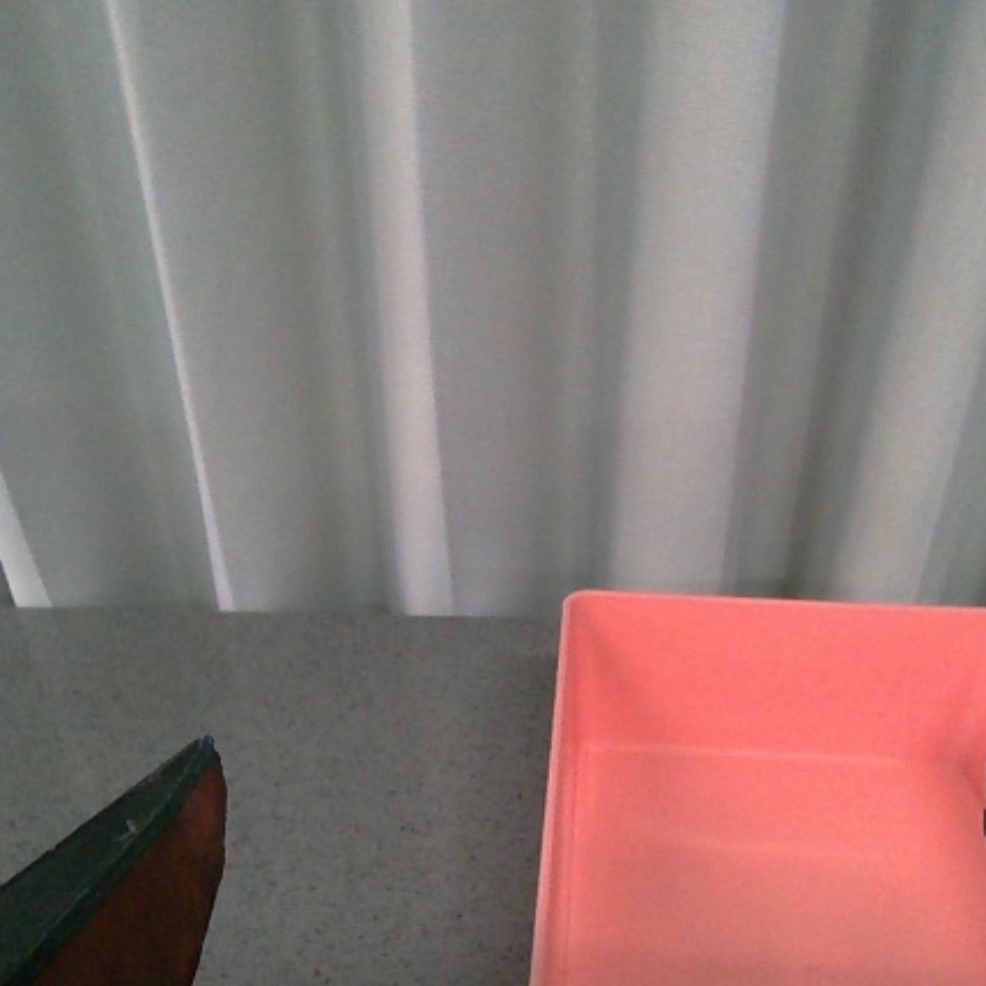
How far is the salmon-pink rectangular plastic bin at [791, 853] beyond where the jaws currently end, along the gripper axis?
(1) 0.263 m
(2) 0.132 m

1

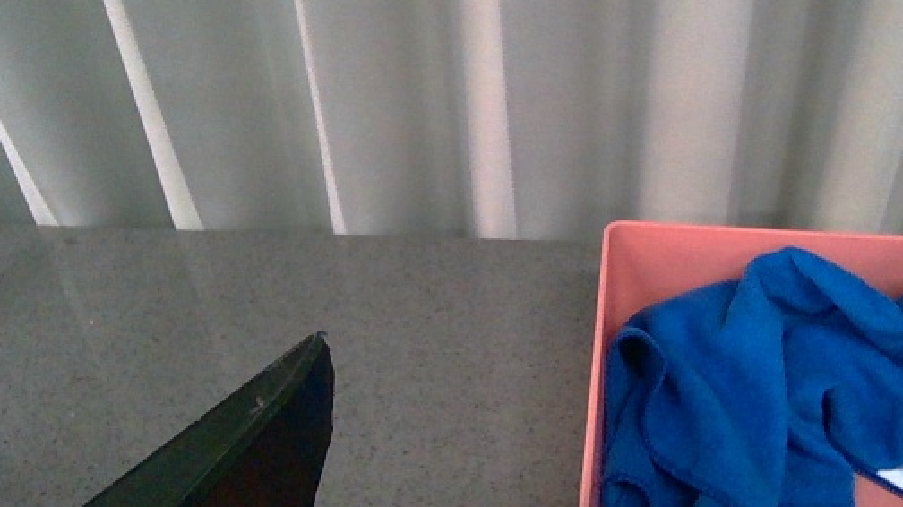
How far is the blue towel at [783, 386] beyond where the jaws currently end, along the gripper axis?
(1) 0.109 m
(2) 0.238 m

2

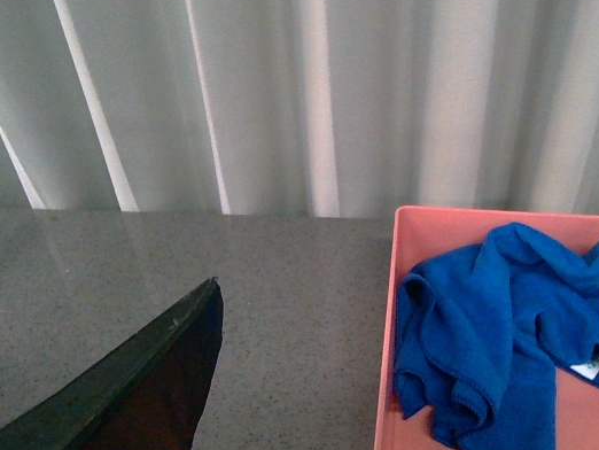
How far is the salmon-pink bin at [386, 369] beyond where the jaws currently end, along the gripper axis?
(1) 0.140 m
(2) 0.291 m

1

